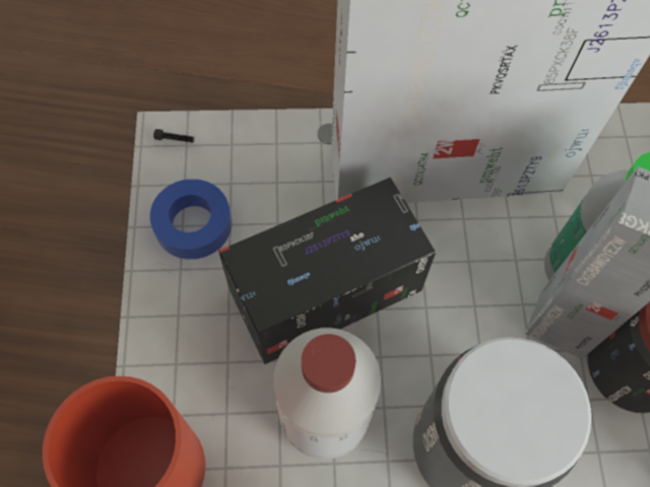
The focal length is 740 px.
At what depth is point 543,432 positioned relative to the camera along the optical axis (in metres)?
0.399

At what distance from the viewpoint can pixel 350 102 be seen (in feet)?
1.526

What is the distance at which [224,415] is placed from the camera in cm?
52.3

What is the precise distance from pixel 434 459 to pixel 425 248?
13.7 cm

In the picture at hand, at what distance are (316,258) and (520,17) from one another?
0.196 m

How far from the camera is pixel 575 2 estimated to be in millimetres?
398

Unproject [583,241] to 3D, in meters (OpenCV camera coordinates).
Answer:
(0.163, -0.001, 0.466)

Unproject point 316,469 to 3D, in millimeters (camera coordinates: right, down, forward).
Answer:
(-6, 155, 509)

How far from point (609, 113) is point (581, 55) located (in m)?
0.076

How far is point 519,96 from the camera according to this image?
0.474 meters

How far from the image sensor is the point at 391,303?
55.5 cm

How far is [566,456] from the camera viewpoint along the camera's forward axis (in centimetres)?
39.4

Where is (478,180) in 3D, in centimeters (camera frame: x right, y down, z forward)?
(11.9, -4.9, 57.0)

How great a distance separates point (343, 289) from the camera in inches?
19.10

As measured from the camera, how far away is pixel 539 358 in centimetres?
41.6
